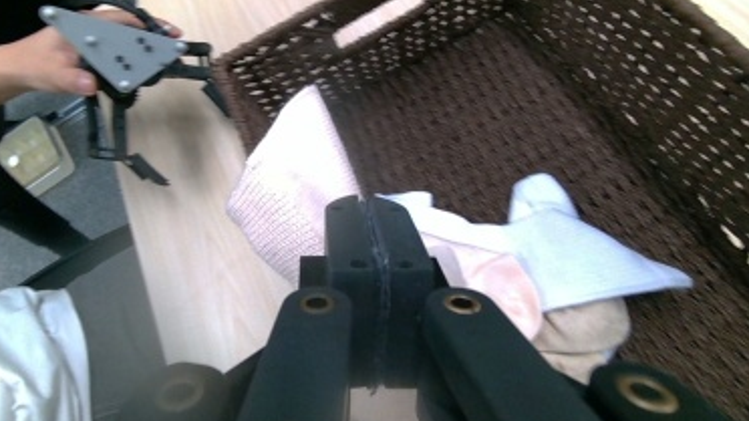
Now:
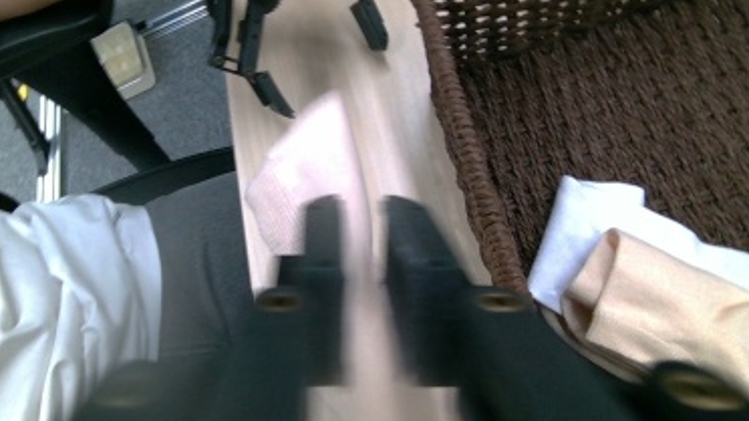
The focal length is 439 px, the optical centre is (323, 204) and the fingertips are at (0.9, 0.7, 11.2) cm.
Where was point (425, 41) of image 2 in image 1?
[235, 118]
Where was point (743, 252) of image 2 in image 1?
[496, 225]
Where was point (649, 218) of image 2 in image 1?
[433, 213]
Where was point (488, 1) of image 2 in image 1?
[288, 77]
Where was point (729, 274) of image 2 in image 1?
[482, 243]
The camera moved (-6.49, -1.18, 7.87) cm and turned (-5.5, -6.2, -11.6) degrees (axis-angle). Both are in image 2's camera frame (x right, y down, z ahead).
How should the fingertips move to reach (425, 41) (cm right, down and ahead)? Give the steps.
Match in image 1: (235, 118)
Lens distortion: small
With the camera's turn undone = (235, 118) rotated by (5.5, 6.2, 11.6) degrees = (305, 64)
Disparity in x = 305 − 425 = -120 px
Pixels from centre = 305 − 323 = -18 px
Depth = (focal length × move right − pixels from centre × move ahead) / disparity = (439 × (-6.49) − (-18) × 7.87) / (-120) = (-2849.11 − (-141.66)) / (-120) = -2707.45 / (-120) = 22.6 cm
Right of the camera = (x − centre x) × depth / focal length = (425 − 323) × 22.6 / 439 = 5.3 cm
Down from the camera = (y − centre y) × depth / focal length = (41 − 204) × 22.6 / 439 = -8.4 cm
From the fingertips = (right, down, depth) − fingertips = (5.3, -8.4, 22.6) − (0.9, 0.7, 11.2) = (4.4, -9.1, 11.4) cm
If I closed now, would that point be between the fingertips? no
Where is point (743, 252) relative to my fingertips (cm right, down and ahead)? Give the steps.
Match in image 1: (496, 225)
Lens distortion: small
With the camera's turn undone = (496, 225) rotated by (5.5, 6.2, 11.6) degrees = (548, 224)
Disparity in x = 548 − 743 = -195 px
Pixels from centre = 548 − 323 = 225 px
Depth = (focal length × move right − pixels from centre × move ahead) / disparity = (439 × (-6.49) − 225 × 7.87) / (-195) = (-2849.11 − 1770.75) / (-195) = -4619.86 / (-195) = 23.7 cm
Right of the camera ≈ 22.9 cm
Down from the camera ≈ 2.6 cm
From the fingertips = (right, down, depth) − fingertips = (22.9, 2.6, 23.7) − (0.9, 0.7, 11.2) = (22.0, 1.9, 12.5) cm
If I closed now, would that point be between the fingertips? no
